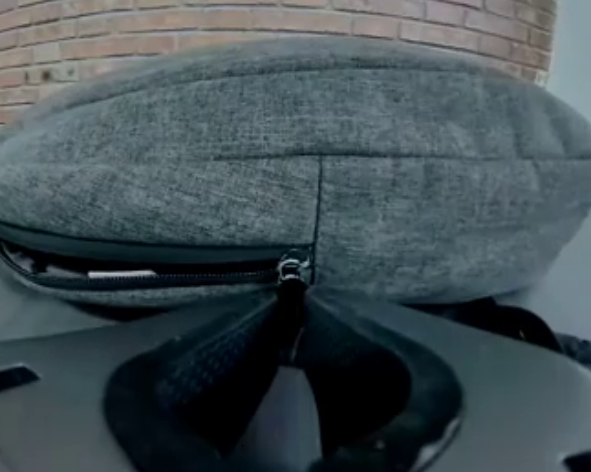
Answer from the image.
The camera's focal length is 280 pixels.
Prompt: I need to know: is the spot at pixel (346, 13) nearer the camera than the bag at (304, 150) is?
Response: No.

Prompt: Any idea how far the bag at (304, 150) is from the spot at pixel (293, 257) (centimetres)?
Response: 4.0 centimetres

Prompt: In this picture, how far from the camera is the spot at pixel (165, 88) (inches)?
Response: Maybe 3.9 inches.

